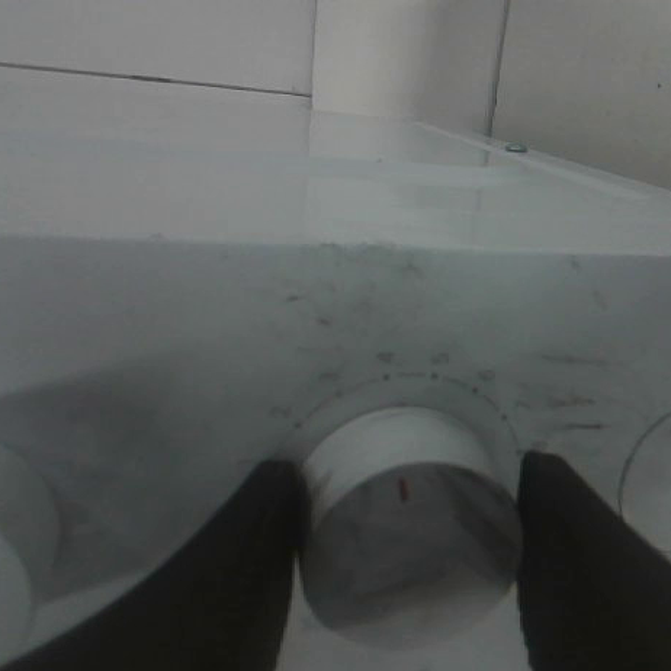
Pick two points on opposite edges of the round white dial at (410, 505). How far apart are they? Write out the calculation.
Real size ≈ 3.8 cm
Edges: (410, 407), (410, 647)
Apparent size = 647 − 407 = 240 px
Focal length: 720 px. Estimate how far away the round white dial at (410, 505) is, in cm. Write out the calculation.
Depth = focal length × real size / apparent size = 720 × 3.8 / 240 = 11.4 cm
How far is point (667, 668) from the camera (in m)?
0.063
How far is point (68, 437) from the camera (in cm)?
11.3
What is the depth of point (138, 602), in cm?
7.5
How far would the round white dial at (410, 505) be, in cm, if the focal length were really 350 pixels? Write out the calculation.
Depth = focal length × real size / apparent size = 350 × 3.8 / 240 = 5.5 cm
